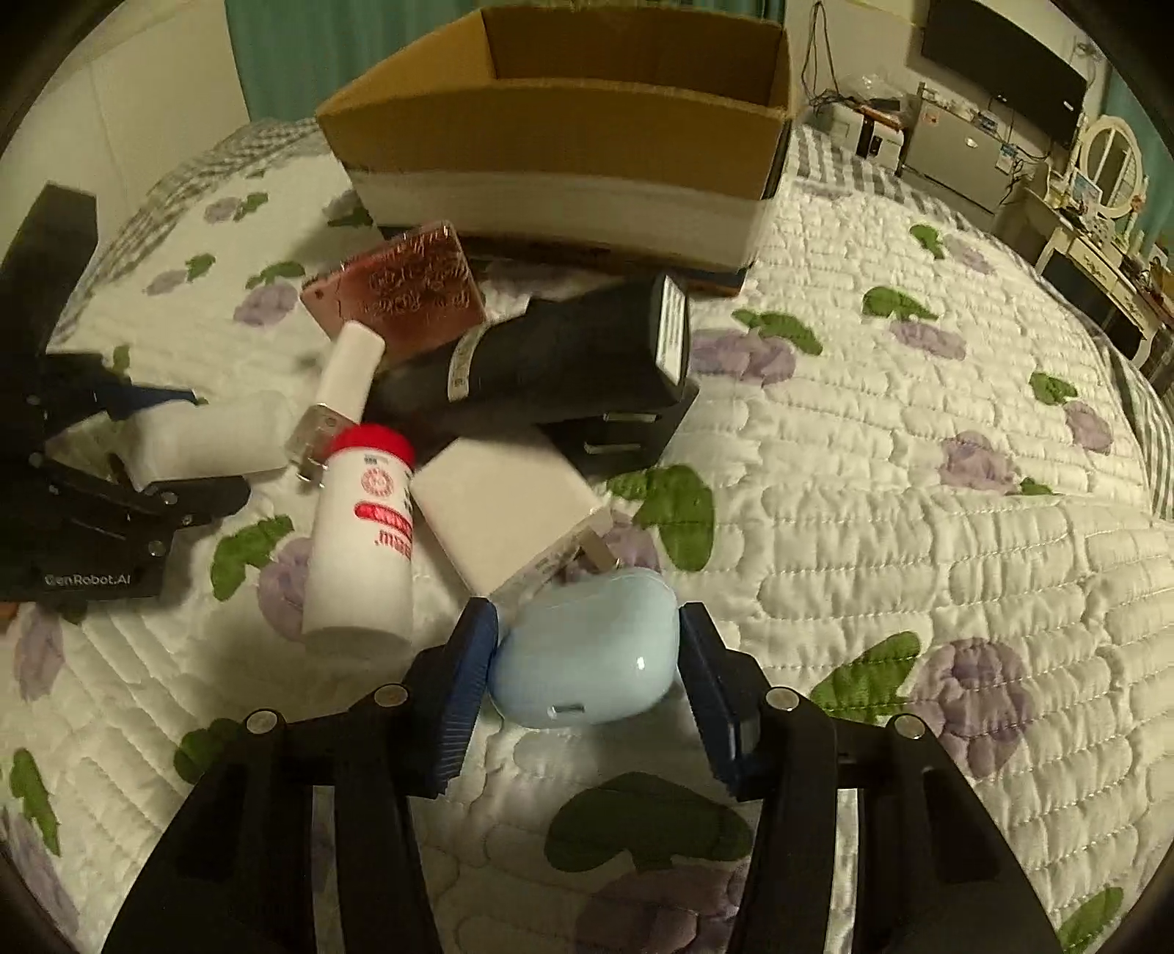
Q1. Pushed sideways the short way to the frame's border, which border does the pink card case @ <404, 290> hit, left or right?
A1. Left.

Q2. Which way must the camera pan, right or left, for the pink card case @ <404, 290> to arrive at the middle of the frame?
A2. Left.

